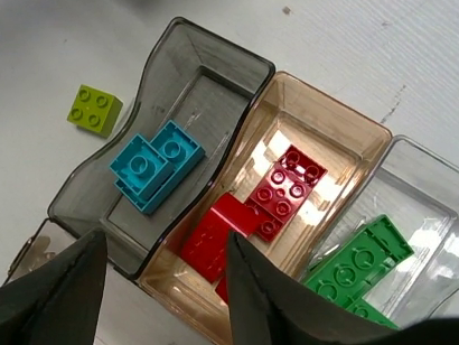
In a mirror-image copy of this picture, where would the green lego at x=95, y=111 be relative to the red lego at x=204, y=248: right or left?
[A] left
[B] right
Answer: [B]
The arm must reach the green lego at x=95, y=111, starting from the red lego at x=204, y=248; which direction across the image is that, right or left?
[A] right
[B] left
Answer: [B]
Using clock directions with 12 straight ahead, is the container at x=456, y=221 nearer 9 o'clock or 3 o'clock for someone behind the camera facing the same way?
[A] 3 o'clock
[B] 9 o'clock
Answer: [A]
